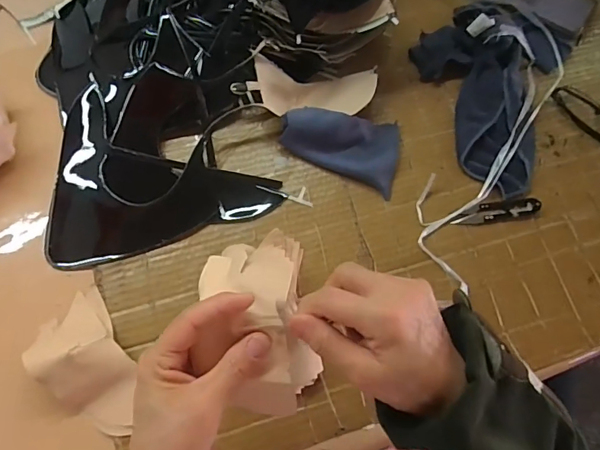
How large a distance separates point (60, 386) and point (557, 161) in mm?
595

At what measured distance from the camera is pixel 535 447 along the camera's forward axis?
28.7cm

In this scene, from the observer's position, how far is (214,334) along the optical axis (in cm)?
30.5

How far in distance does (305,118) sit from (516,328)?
0.32 meters

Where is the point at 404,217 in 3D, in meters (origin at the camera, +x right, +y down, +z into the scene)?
(0.120, -0.010, 0.501)

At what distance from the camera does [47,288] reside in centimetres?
47.5

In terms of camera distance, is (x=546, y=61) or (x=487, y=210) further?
(x=546, y=61)

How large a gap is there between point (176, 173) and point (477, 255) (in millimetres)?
353

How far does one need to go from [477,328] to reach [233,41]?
40.2 cm

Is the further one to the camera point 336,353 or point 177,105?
point 177,105

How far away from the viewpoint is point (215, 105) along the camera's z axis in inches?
19.79

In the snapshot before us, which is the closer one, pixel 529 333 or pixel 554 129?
pixel 529 333

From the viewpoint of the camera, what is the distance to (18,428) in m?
0.43

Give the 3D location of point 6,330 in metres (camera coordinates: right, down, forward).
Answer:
(-0.302, 0.108, 0.459)

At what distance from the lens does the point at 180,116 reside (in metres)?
0.50

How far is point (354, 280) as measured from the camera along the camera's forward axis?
0.30 meters

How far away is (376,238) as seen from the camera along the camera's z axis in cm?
49.3

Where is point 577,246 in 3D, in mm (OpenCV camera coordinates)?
(318, 24, 497)

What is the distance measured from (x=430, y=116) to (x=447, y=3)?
0.19 m

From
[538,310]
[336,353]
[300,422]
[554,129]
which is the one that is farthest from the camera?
[554,129]

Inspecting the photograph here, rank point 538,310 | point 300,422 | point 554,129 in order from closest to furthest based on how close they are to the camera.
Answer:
point 300,422 < point 538,310 < point 554,129

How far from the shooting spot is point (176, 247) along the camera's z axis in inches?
18.98

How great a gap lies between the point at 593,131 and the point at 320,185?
0.36m
